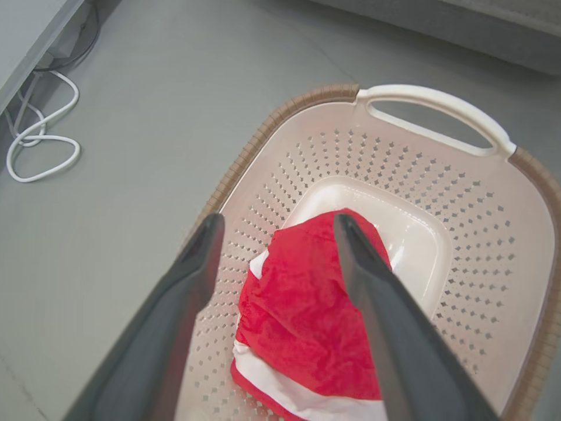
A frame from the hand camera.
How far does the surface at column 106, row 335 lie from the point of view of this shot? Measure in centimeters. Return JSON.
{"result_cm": 39.1}
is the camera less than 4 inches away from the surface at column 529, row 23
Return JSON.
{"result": false}
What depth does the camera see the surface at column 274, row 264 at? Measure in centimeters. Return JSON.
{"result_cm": 30.2}
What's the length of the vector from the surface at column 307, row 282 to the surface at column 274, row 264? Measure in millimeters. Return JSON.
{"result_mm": 39}
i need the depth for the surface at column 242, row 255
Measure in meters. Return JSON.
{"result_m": 0.296}
